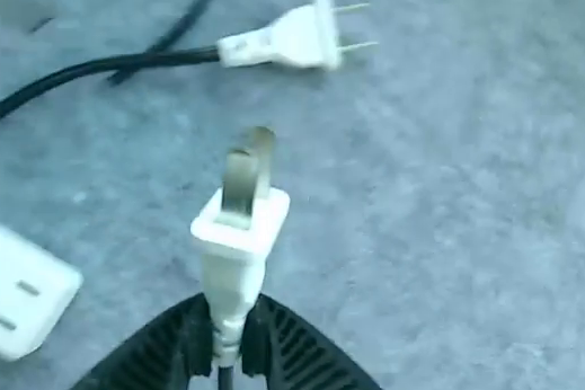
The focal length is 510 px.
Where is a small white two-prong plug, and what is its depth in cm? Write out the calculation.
Pixel: (302, 38)
Edges: (286, 14), (309, 68)
Size in pixels = √((309 - 286)² + (68 - 14)²) = 59 px
Real size ≈ 1.9 cm
Distance = focal length · real size / size in pixels = 510 · 1.9 / 59 = 16.4 cm
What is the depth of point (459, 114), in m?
0.182
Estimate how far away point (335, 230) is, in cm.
17.5
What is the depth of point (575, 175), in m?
0.185
